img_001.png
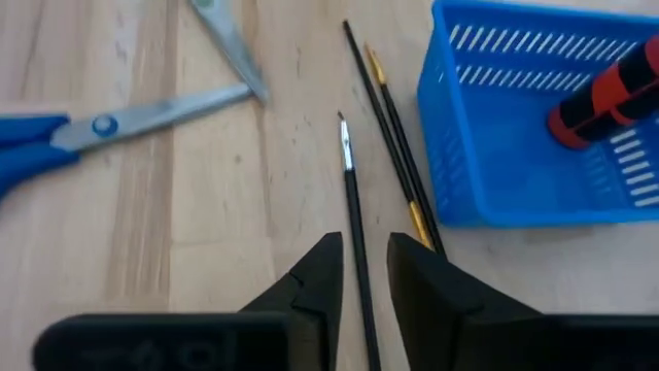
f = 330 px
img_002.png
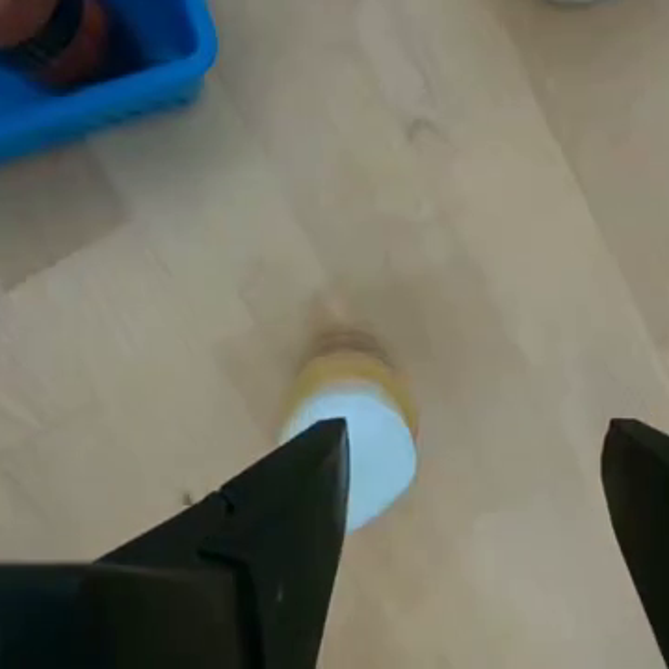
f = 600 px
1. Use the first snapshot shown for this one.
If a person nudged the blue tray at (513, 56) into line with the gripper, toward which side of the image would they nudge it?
Left
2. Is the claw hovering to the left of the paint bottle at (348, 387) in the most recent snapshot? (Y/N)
N
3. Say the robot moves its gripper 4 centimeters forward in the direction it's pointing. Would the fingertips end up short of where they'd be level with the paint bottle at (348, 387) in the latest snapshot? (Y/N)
N
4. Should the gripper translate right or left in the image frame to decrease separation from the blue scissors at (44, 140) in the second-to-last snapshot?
Left
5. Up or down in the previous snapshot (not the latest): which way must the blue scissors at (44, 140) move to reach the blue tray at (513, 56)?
Up
